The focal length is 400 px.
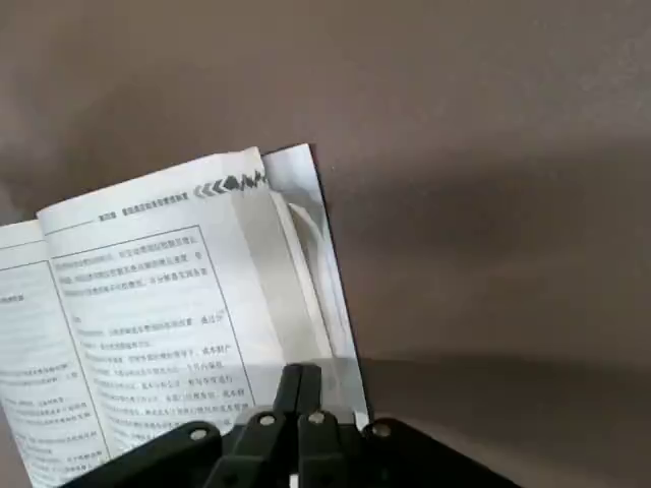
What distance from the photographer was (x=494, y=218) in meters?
0.115

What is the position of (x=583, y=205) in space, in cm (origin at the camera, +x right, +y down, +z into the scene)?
(6.8, -1.1, 10.3)

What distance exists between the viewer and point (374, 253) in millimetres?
138

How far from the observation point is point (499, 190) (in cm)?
11.3

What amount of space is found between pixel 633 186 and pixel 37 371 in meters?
0.297

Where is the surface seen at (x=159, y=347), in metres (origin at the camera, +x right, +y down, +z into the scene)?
(-0.074, 0.045, 0.173)

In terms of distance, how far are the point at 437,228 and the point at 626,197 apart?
0.049m

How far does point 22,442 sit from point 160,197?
220mm

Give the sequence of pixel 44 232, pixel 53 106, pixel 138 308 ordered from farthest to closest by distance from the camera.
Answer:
pixel 53 106
pixel 44 232
pixel 138 308

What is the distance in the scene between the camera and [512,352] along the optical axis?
122 mm

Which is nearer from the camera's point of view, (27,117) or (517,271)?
(517,271)

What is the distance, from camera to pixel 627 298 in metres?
0.103

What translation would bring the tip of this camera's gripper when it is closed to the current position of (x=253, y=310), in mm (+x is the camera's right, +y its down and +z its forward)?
(-19, -30, -5)

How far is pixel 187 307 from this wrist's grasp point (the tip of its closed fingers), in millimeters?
57

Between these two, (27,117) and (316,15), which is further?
(27,117)

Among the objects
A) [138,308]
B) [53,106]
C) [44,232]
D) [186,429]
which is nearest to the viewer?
[186,429]

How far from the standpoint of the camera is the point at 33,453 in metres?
0.252

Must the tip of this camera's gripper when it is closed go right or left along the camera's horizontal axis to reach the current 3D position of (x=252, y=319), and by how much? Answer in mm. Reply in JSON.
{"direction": "left", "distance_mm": 20}

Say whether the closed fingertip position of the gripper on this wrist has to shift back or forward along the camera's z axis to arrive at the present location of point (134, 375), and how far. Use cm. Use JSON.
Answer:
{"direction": "forward", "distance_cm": 2.8}

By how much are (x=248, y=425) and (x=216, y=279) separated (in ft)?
0.210

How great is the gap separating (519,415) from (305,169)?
0.354 ft

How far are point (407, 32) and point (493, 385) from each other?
0.372 feet

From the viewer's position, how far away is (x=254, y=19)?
5.56 inches

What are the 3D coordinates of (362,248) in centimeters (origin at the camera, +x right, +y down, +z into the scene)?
(1.3, 0.1, 14.0)

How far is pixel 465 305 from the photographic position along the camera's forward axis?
126 mm

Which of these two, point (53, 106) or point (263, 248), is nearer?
point (263, 248)

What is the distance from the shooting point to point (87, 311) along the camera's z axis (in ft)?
0.620
